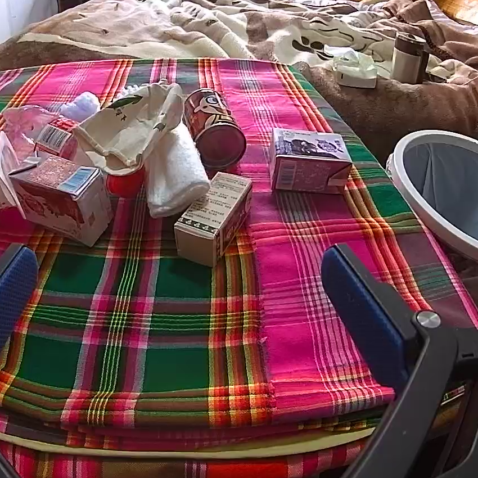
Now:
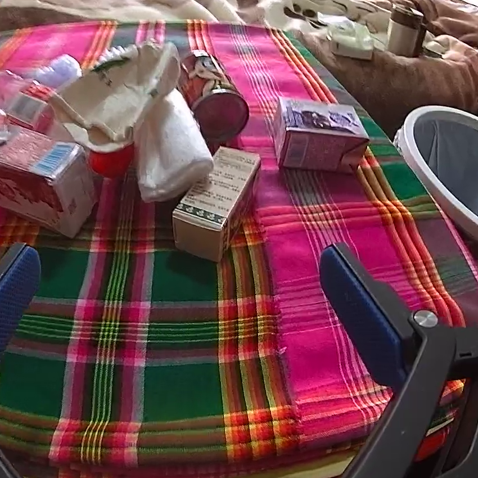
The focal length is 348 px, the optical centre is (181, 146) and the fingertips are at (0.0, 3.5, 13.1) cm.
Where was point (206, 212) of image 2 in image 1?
[201, 224]
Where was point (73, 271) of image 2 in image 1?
[91, 272]
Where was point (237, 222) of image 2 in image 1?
[230, 235]
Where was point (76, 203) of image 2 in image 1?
[94, 217]
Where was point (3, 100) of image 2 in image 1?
[32, 130]
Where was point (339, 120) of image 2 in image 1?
[326, 146]
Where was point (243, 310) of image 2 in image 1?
[231, 306]
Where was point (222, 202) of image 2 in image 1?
[216, 216]
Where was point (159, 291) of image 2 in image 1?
[162, 289]
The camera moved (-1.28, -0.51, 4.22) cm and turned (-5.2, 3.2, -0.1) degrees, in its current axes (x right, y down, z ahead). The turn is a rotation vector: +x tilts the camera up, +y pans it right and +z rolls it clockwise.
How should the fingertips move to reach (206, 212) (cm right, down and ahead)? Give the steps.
Match in image 1: (201, 224)
Lens distortion: small
Corrected for the turn = (201, 224) rotated by (5.2, -3.2, 0.1) degrees = (181, 191)
Parallax in x = 181 - 206 = -25 px
Pixels from centre = 181 - 181 = 0 px
Depth = (focal length * move right - pixels from centre * move ahead) / parallax = (348 * (-1.28) - 0 * 4.22) / (-25) = (-445.44 - 0) / (-25) = -445.44 / (-25) = 17.8 cm
Right of the camera = (x - centre x) * depth / focal length = (206 - 181) * 17.8 / 348 = 1.3 cm
Down from the camera = (y - centre y) * depth / focal length = (212 - 146) * 17.8 / 348 = 3.4 cm
Offset = (right, down, depth) - fingertips = (1.3, 3.4, 17.8) - (0.0, 3.5, 13.1) = (1.3, -0.1, 4.7) cm
Between the fingers? no
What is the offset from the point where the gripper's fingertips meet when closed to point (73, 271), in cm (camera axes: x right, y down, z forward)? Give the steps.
Match in image 1: (91, 272)
Lens distortion: noticeable, but triangulation still works here
Corrected for the turn = (91, 272) rotated by (5.2, -3.2, 0.1) degrees = (73, 239)
Parallax in y = 239 - 271 = -32 px
Pixels from centre = 239 - 146 = 93 px
Depth = (focal length * move down - pixels from centre * move ahead) / parallax = (348 * (-0.51) - 93 * 4.22) / (-32) = (-177.48 - 392.46) / (-32) = -569.94 / (-32) = 17.8 cm
Right of the camera ≈ -6.0 cm
Down from the camera ≈ 6.9 cm
Offset = (right, down, depth) - fingertips = (-6.0, 6.9, 17.8) - (0.0, 3.5, 13.1) = (-6.0, 3.4, 4.7) cm
Between the fingers? no
